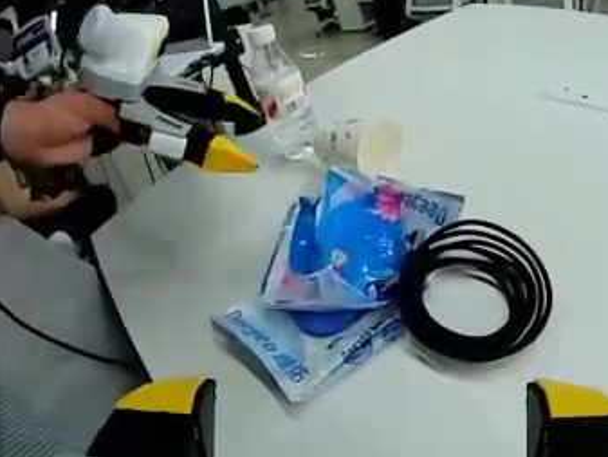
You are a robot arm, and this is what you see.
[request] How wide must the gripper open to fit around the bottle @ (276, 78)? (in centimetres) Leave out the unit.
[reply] 5.7
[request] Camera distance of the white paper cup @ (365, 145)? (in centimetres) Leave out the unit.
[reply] 38.8
